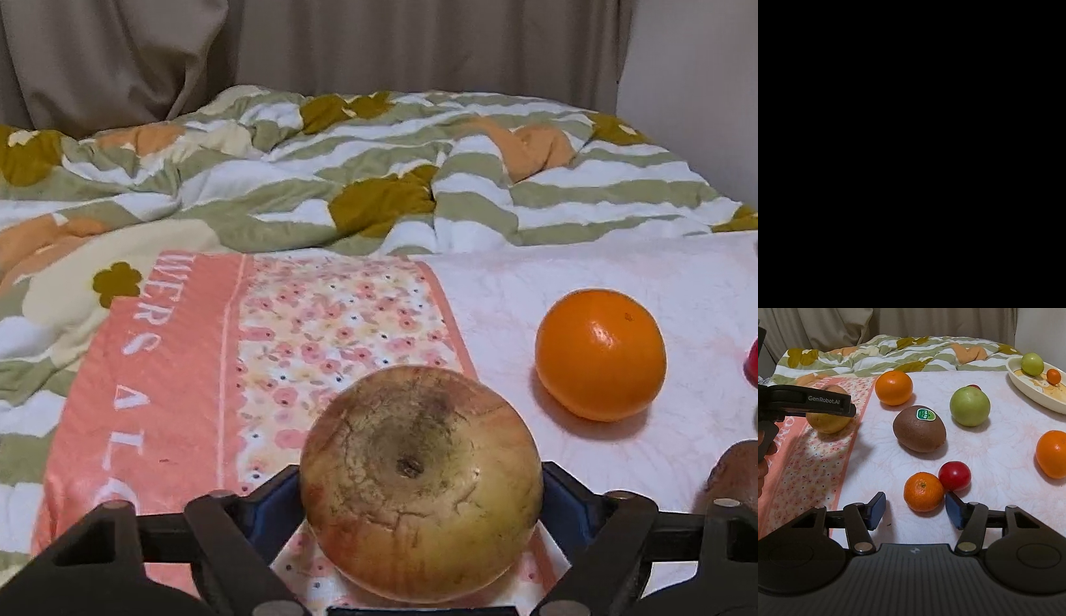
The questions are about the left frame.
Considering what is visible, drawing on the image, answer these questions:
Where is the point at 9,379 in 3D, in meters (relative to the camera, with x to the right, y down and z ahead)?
(-0.460, 0.071, 0.469)

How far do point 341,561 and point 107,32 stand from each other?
1289 millimetres

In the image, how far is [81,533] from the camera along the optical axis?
3.06 inches

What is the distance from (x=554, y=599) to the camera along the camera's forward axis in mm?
60

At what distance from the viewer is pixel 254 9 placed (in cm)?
105.0

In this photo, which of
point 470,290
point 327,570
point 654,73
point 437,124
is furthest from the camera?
point 654,73

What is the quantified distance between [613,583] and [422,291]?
211 mm

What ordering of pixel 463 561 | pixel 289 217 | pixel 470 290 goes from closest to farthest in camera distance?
pixel 463 561, pixel 470 290, pixel 289 217

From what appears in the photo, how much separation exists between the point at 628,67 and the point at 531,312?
1326mm

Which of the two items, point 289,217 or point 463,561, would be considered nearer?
point 463,561

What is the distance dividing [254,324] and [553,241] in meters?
0.523

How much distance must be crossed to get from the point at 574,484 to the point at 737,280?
0.269 m

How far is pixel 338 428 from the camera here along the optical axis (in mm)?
125

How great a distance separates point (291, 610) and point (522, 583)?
11.6 cm

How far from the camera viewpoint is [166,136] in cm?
86.9

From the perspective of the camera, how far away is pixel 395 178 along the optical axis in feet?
2.548

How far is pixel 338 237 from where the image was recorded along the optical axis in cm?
65.5

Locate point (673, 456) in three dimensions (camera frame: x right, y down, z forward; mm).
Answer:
(128, 63, 178)

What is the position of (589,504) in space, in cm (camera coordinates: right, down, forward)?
(5.0, 4.6, 10.2)

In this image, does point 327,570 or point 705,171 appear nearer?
point 327,570

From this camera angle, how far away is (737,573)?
5.4 cm

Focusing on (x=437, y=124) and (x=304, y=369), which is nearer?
(x=304, y=369)

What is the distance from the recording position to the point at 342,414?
0.128 m
